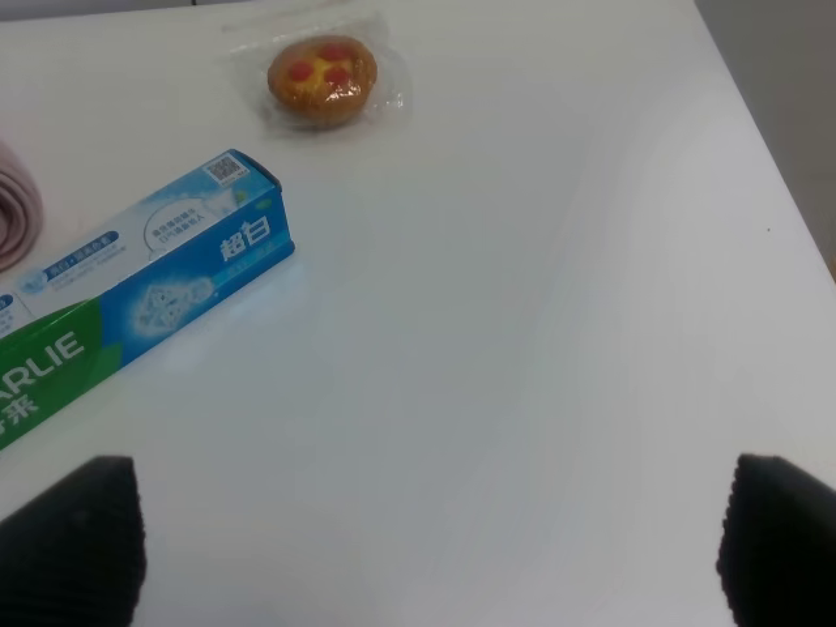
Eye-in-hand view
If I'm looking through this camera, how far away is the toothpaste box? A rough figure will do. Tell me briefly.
40 cm from the camera.

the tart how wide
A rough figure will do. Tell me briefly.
7 cm

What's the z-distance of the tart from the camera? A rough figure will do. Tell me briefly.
Roughly 52 cm.

